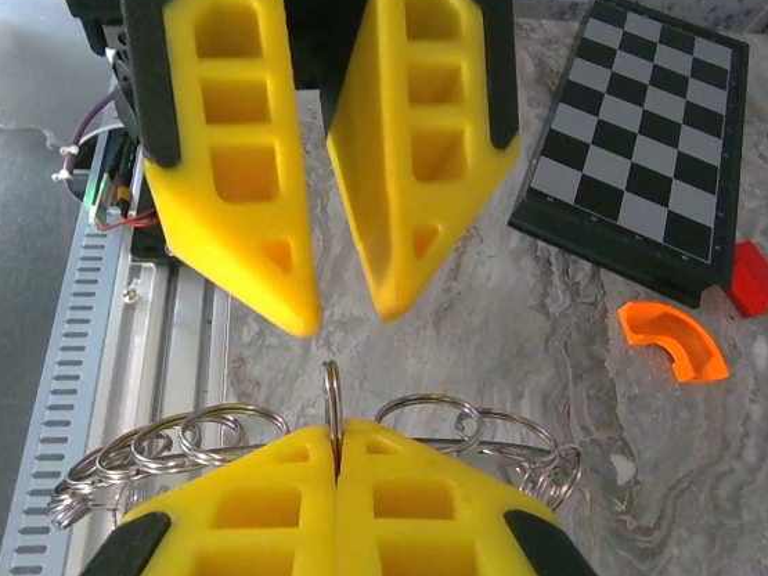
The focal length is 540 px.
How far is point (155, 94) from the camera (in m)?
0.086
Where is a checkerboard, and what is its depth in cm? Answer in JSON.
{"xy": [640, 148], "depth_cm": 51.0}
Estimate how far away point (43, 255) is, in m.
0.436
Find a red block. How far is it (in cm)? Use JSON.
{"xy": [750, 288], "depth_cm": 45.8}
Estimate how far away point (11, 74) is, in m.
0.531
